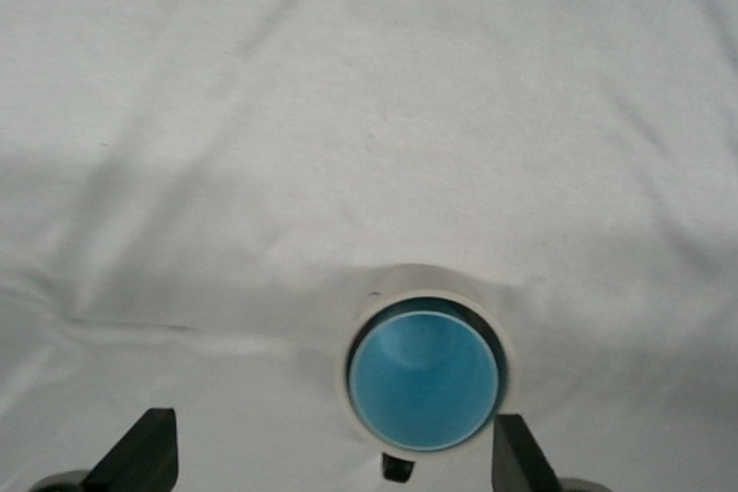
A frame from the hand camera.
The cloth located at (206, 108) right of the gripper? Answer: No.
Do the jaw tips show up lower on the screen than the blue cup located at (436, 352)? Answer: Yes.
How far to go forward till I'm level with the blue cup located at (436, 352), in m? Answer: About 0.192m.
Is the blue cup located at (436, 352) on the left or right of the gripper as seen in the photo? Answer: Right.
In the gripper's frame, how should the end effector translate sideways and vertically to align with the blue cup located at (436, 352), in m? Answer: Right by 0.054m; down by 0.033m.
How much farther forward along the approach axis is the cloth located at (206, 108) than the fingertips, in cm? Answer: About 20.0cm.
